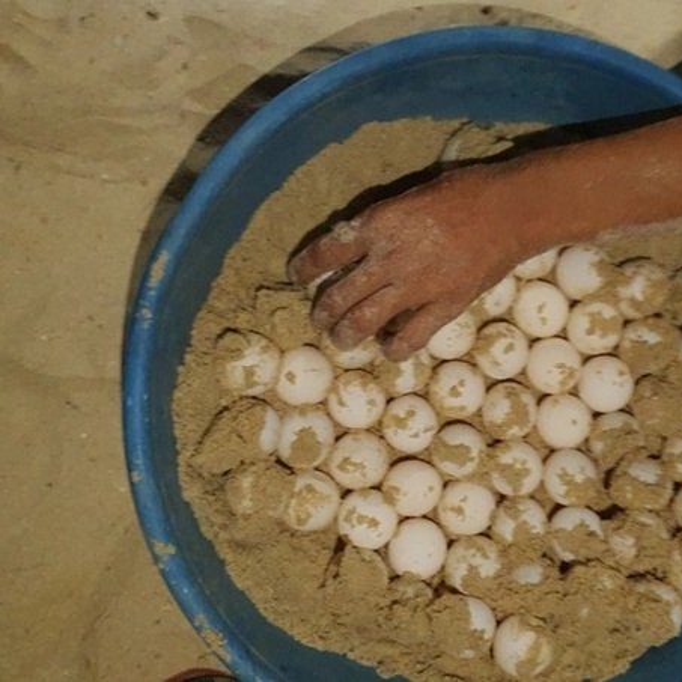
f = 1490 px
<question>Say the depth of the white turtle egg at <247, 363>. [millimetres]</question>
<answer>964 mm</answer>
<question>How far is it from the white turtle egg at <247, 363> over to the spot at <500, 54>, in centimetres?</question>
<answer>25.9 cm</answer>
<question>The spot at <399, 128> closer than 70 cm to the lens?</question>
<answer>no</answer>
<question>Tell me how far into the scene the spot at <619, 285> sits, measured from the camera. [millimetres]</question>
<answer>1008 mm</answer>
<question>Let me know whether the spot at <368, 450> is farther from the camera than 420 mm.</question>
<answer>yes</answer>
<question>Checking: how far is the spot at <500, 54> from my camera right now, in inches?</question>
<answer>38.3 in</answer>
